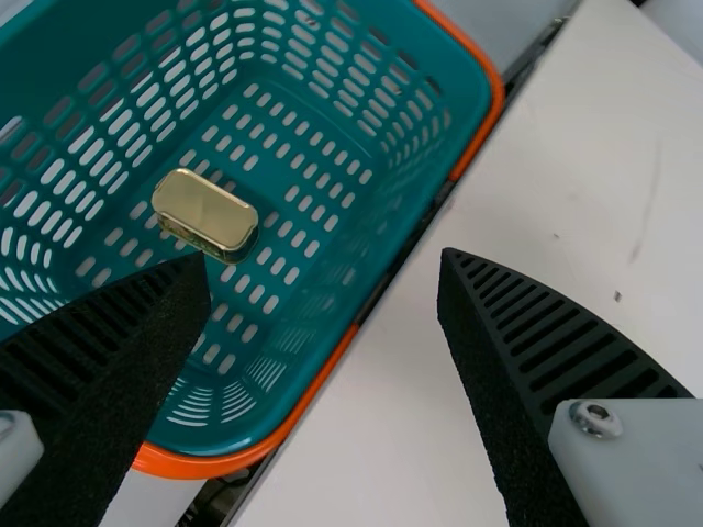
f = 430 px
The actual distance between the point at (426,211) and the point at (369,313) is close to 0.08 metres.
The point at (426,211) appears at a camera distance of 0.28 metres.
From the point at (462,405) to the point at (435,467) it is 0.04 metres.
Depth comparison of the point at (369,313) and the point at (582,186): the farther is the point at (582,186).
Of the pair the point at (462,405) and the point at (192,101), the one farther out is the point at (192,101).
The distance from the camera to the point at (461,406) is 0.24 metres.
